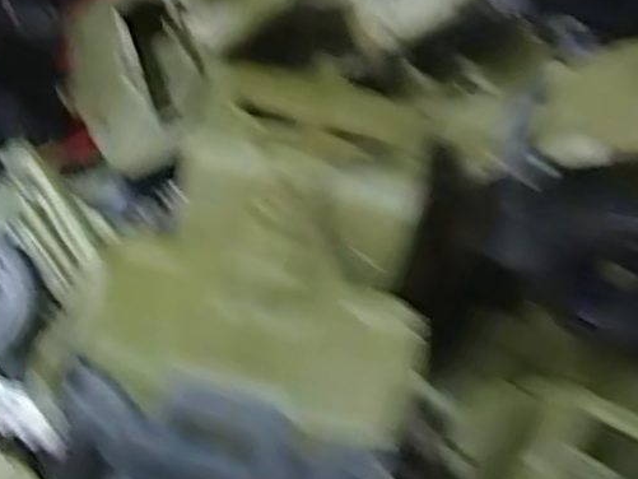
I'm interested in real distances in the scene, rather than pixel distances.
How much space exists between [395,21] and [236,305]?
0.134 meters

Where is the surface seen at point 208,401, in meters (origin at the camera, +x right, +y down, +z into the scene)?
(-0.025, 0.036, 0.178)

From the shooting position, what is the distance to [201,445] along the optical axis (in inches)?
6.83

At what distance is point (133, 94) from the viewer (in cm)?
32.7

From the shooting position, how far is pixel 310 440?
0.586 ft

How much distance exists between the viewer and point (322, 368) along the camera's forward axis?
19.0 centimetres

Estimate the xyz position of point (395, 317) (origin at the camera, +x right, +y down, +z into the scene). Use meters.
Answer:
(0.017, 0.019, 0.207)

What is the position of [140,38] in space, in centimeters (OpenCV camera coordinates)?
(-7.5, -8.4, 32.6)

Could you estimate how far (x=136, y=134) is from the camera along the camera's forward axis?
327 millimetres

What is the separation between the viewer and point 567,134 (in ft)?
0.750

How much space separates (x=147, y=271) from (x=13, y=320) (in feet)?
0.244

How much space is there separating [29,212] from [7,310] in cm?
3.9

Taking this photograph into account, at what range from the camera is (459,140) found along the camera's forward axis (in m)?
0.312

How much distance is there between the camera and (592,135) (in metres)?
0.224

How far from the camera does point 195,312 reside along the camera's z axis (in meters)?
0.191

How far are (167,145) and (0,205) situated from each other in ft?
0.250

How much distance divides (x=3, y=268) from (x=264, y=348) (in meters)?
0.111
